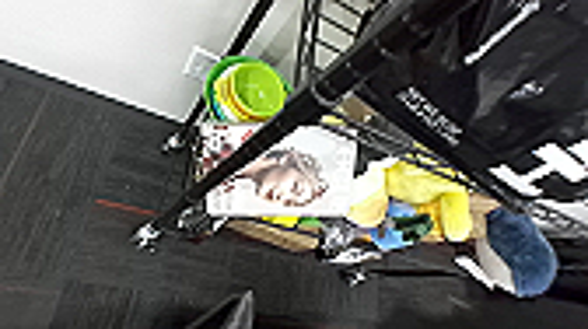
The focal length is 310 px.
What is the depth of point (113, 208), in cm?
104.0
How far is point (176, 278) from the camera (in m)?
1.079
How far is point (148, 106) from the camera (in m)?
1.177
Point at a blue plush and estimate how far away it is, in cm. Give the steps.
Location: (519, 243)
Endpoints: (506, 258), (542, 238)
Size in pixels = sqrt((542 - 506)^2 + (258 - 238)^2) = 41 px
Actual size ≈ 10.5 cm
Depth = focal length * actual size / size in pixels = 310 * 10.5 / 41 = 79.4 cm
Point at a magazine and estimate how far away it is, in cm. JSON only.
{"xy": [295, 183], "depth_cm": 58.3}
